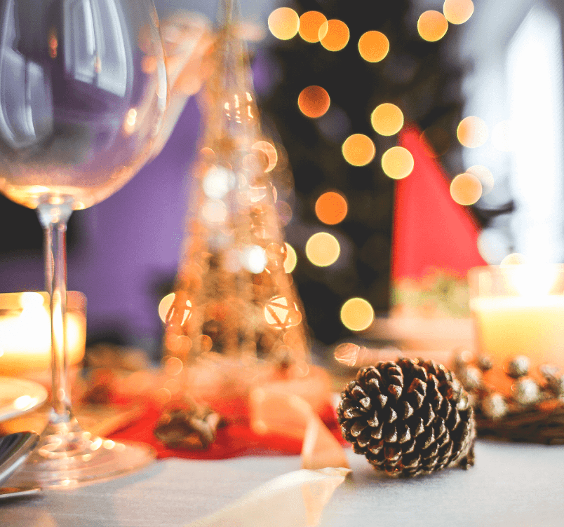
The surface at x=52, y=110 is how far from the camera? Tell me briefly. In this image, the depth of the surface at x=52, y=110 is roughly 32.7 centimetres.
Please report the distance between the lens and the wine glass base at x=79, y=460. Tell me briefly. The distance between the lens and the wine glass base at x=79, y=460 is 33.2 centimetres.
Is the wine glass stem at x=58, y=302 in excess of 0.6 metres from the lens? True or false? False
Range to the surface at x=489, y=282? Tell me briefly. Along the camera's viewing axis, the surface at x=489, y=282 is 44.4 centimetres out.
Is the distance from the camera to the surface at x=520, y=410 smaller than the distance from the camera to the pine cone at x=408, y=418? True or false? False
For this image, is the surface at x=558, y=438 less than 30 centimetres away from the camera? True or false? False
